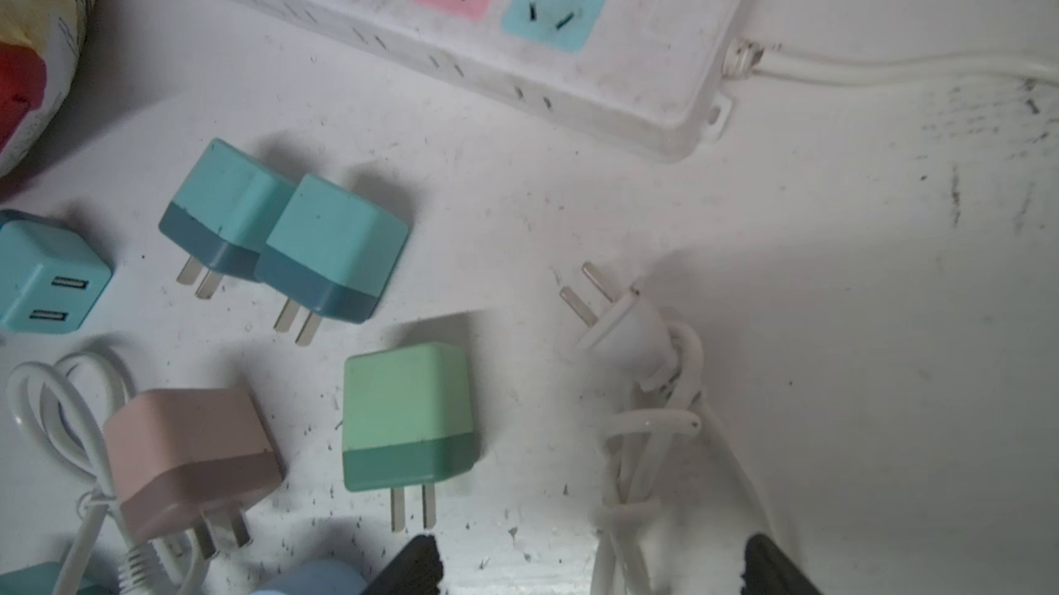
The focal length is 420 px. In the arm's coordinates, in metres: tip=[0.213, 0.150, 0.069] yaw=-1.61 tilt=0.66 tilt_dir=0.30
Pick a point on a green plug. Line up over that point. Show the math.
Green plug: pixel (409, 438)
Where the gripper would land: (623, 493)
Offset right in the image ≈ -0.072 m
Offset up in the image ≈ 0.018 m
Image right, in the arm's axes = (cos(yaw), sin(yaw)) = (cos(-1.61), sin(-1.61)) = (-0.039, -0.999)
Image up, in the arm's axes = (-sin(yaw), cos(yaw)) = (0.999, -0.039)
Move = offset right × image right + offset up × image up = -0.072 × (-0.039, -0.999) + 0.018 × (0.999, -0.039) = (0.021, 0.071) m
Goal = tip + move = (0.213, 0.150) + (0.021, 0.071) = (0.234, 0.221) m
Distance to move = √(0.021² + 0.071²) = 0.074 m
Lined up before the move (within 0.02 m)? 0.074 ≥ 0.02, so no
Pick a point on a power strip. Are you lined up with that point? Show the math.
Power strip: pixel (594, 39)
Where the gripper would land: (623, 493)
Offset right in the image ≈ -0.005 m
Offset up in the image ≈ 0.149 m
Image right, in the arm's axes = (cos(yaw), sin(yaw)) = (cos(-1.61), sin(-1.61)) = (-0.039, -0.999)
Image up, in the arm's axes = (-sin(yaw), cos(yaw)) = (0.999, -0.039)
Move = offset right × image right + offset up × image up = -0.005 × (-0.039, -0.999) + 0.149 × (0.999, -0.039) = (0.149, -0.001) m
Goal = tip + move = (0.213, 0.150) + (0.149, -0.001) = (0.362, 0.149) m
Distance to move = √(0.149² + (-0.001)²) = 0.149 m
Lined up (within 0.02 m)? 0.149 ≥ 0.02, so no
